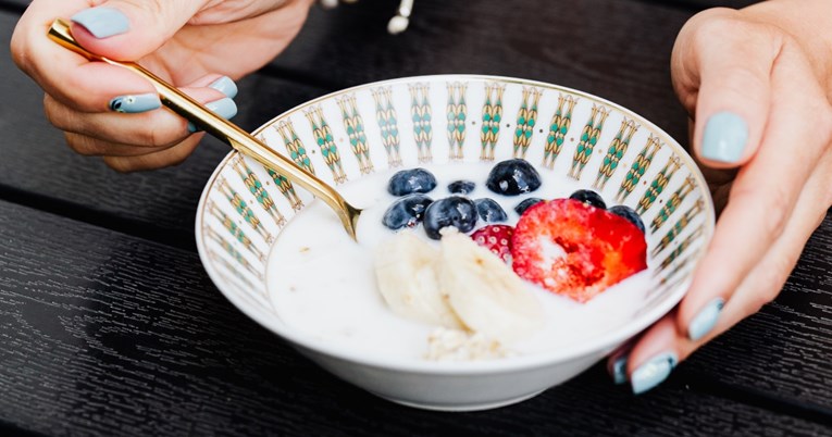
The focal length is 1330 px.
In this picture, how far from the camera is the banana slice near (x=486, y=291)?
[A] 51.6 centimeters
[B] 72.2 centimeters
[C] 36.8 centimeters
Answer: C
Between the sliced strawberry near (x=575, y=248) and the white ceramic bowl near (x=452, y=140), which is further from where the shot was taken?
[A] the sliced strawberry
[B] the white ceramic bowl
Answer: B
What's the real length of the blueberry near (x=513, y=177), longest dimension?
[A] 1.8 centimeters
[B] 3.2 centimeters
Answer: A
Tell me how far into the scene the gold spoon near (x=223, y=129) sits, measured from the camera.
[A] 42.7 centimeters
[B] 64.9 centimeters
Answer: A
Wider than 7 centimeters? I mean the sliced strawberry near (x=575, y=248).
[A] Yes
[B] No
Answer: B
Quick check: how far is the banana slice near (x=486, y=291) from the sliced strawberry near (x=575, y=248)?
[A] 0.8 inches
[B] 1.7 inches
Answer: B
